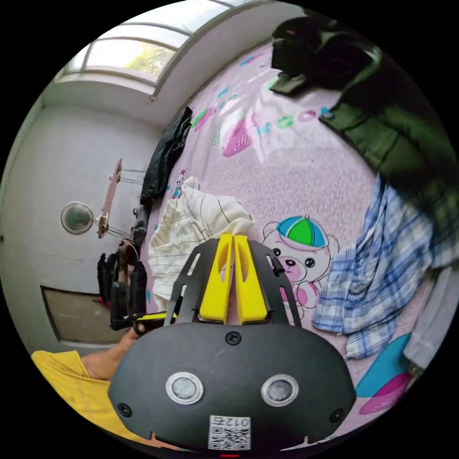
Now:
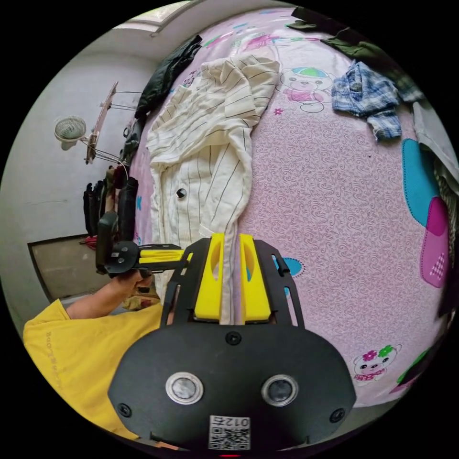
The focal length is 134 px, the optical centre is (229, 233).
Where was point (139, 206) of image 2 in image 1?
[149, 300]
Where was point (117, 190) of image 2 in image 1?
[130, 266]
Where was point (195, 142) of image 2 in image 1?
hidden
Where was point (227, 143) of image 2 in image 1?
hidden
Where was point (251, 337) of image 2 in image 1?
on the gripper
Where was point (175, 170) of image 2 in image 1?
hidden
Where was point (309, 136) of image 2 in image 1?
hidden
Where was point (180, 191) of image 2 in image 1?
hidden
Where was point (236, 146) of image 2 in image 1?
hidden
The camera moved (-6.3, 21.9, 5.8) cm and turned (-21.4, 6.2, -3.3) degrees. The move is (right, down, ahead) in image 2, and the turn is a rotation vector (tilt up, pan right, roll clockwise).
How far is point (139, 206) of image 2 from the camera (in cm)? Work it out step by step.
In image 1: (149, 300)
Lens distortion: too large to triangulate
Estimated depth ≈ 53.8 cm
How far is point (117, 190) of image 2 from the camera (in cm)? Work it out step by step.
In image 1: (130, 266)
Lens distortion: too large to triangulate
Estimated depth ≈ 78.0 cm
